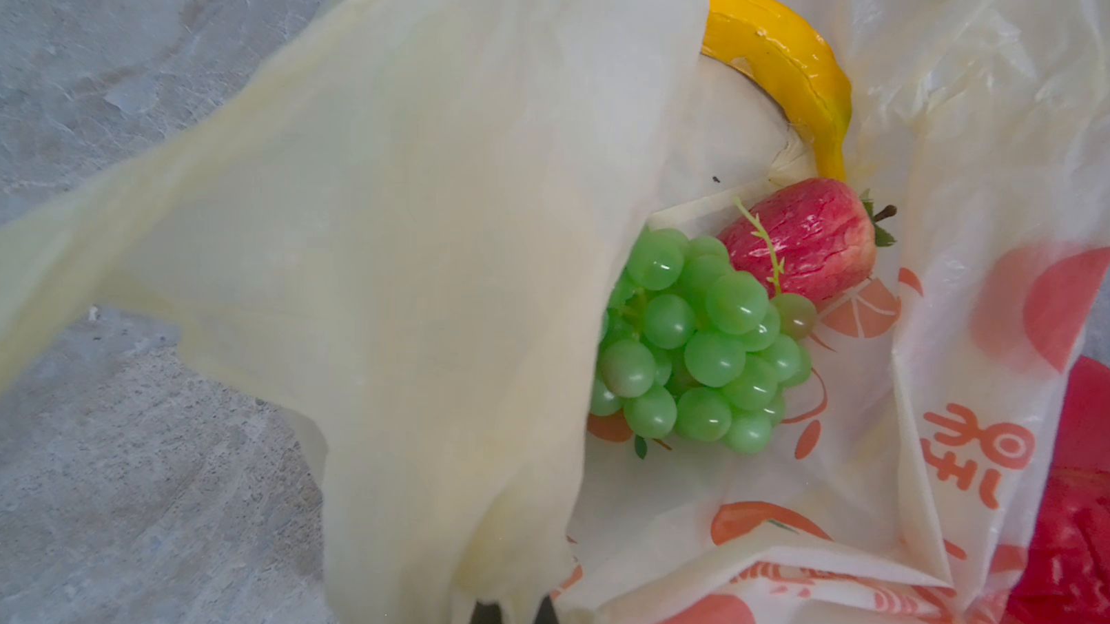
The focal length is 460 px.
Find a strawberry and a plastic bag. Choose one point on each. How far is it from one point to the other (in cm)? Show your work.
Strawberry: at (818, 221), depth ~ 18.3 cm
Plastic bag: at (989, 43), depth ~ 16.4 cm
Gap in the image plane ~ 7.3 cm
Depth gap = 18.3 - 16.4 = 1.9 cm
Straight-line distance = sqrt(gap in the image plane**2 + depth gap**2) = sqrt(7.3**2 + 1.9**2) = 7.5 cm
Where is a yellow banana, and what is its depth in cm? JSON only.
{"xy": [763, 40], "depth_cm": 22.5}
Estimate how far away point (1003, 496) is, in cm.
13.2
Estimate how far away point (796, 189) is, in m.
0.196
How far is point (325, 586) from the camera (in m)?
0.145
